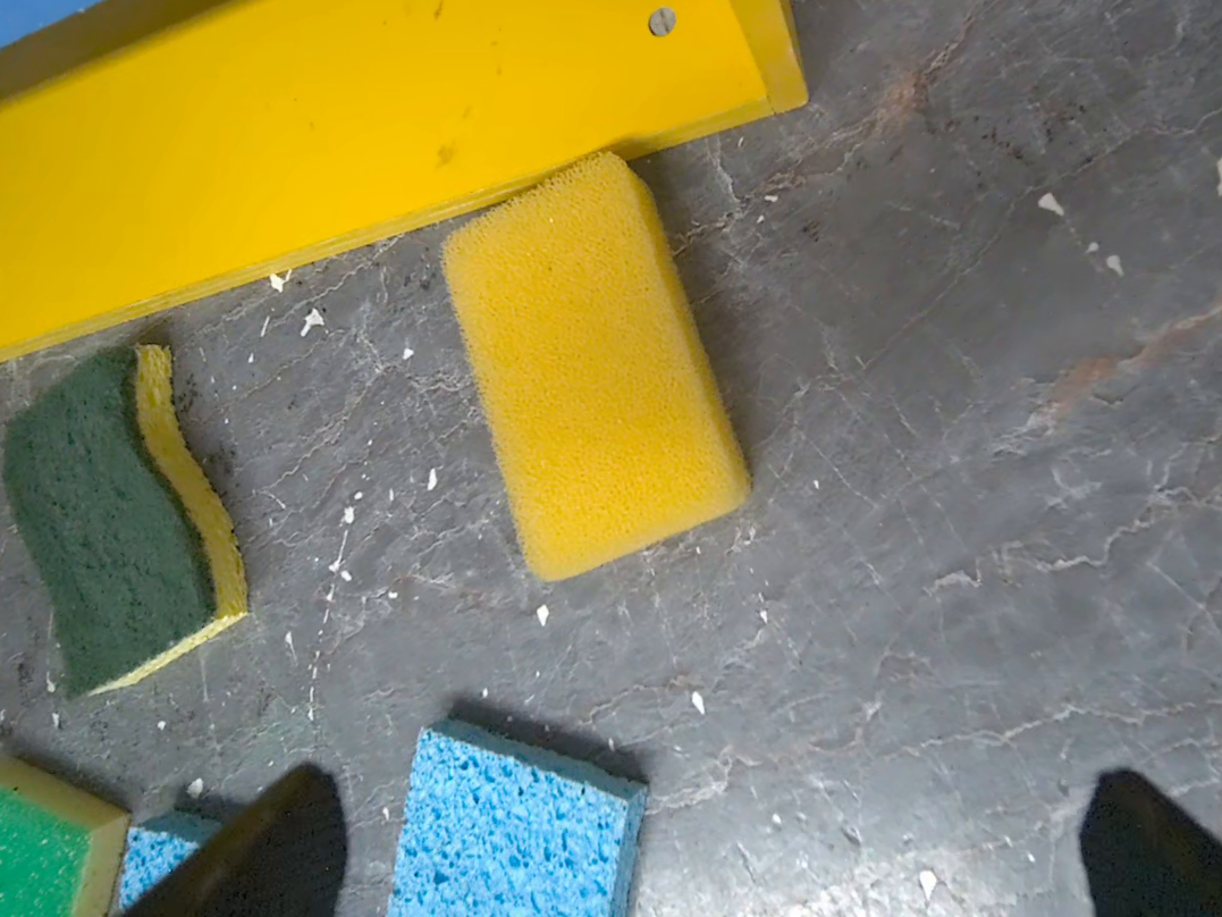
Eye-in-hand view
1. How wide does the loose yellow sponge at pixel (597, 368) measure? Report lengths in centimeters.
about 7.3cm
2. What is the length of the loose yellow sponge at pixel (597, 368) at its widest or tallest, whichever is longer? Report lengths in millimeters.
about 112mm
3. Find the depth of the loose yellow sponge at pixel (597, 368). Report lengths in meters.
about 0.235m
